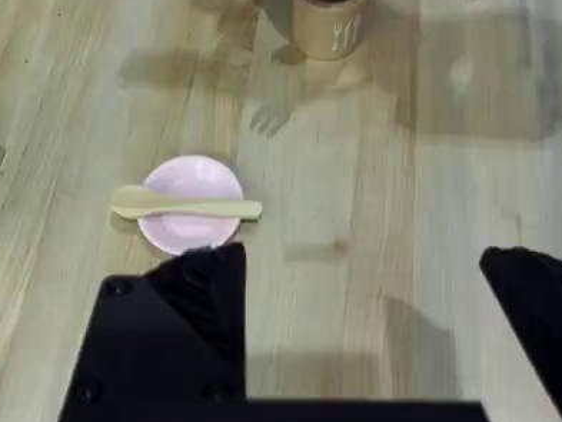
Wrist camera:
(1) The spot at pixel (135, 108) closer than the spot at pixel (353, 361)? (Y/N)
Solution: N
(2) Looking at this photo, what's the depth of the container at (331, 13)? A rough figure will do. Don't use digits.
Solution: Thirty-nine centimetres
(3) What's the range from the camera to the spot at pixel (333, 288)? A rough figure will do. Don't use digits.
Solution: Thirty-seven centimetres
(4) For this image, is the spot at pixel (321, 303) less than 17 centimetres away from the camera? (Y/N)
Solution: N
(5) How far does the spot at pixel (333, 288) sit from the container at (331, 13)? A rough figure will do. Don't use digits.
Solution: Twenty centimetres
(6) Depth of the spot at pixel (206, 133) from the viewer? A rough figure will do. Don't use digits.
Solution: Forty-one centimetres
(7) Guess how far the spot at pixel (415, 166) is from the lens. A rough figure will do. Don't use digits.
Solution: Forty-one centimetres
